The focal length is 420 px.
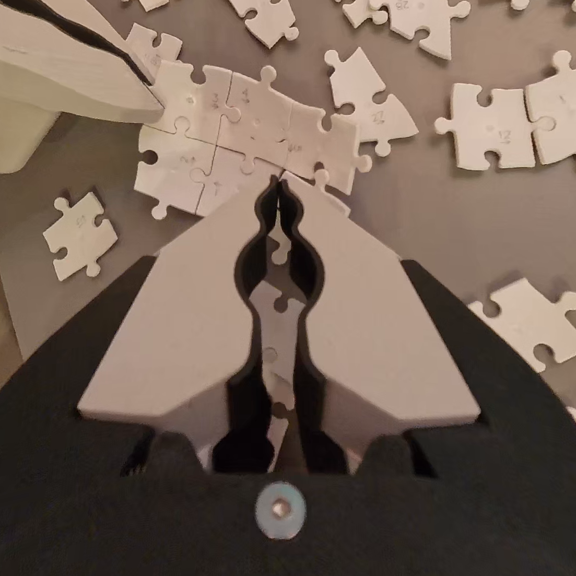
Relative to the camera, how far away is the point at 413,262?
9.6cm

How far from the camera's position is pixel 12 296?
0.600 ft

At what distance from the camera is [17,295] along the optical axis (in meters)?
0.182

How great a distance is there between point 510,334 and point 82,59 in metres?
0.161

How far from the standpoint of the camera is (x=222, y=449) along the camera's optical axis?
0.160 meters

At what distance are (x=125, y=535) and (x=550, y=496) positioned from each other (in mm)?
53

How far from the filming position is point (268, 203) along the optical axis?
120mm

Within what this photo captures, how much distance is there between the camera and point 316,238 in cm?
10.2

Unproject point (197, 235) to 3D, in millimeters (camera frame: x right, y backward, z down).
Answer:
(-22, -101, -14)

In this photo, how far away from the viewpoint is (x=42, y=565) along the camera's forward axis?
5.0 cm

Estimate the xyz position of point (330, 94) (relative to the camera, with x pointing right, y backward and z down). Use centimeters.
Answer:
(1.7, -15.4, -7.7)

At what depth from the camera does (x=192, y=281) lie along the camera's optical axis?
0.291 feet

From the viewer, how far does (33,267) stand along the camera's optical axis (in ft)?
0.594

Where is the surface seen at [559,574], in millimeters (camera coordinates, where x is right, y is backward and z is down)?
(29, -51, 29)
